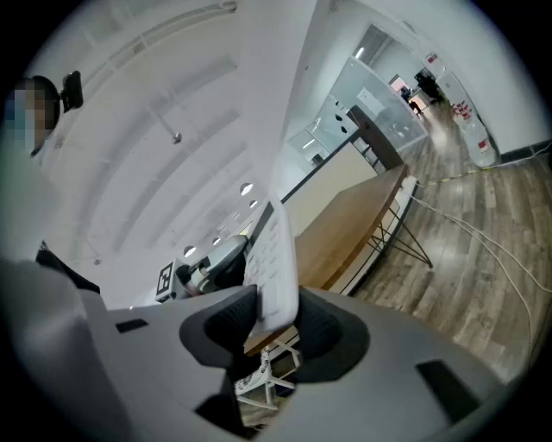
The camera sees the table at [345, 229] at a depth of 50.7 cm.
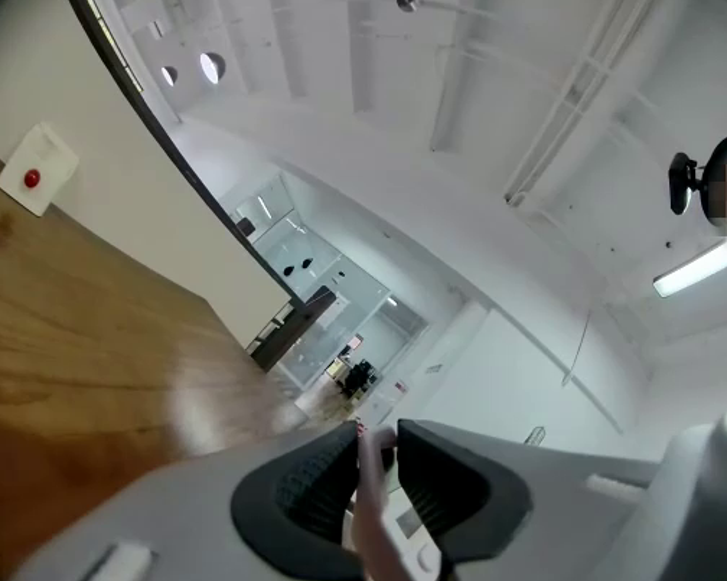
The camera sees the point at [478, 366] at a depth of 159.3 cm.
